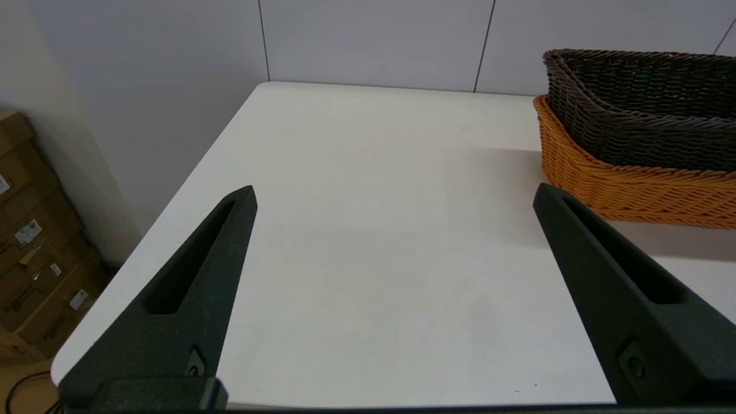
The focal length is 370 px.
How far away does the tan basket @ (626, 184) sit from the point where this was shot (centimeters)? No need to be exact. 40 cm.
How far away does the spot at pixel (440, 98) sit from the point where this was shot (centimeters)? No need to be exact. 69 cm.
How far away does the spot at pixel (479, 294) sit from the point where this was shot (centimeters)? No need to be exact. 36 cm.
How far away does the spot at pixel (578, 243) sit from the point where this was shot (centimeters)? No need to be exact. 10 cm.
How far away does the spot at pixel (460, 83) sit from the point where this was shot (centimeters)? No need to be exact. 71 cm.
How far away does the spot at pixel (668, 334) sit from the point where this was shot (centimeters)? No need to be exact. 7 cm.
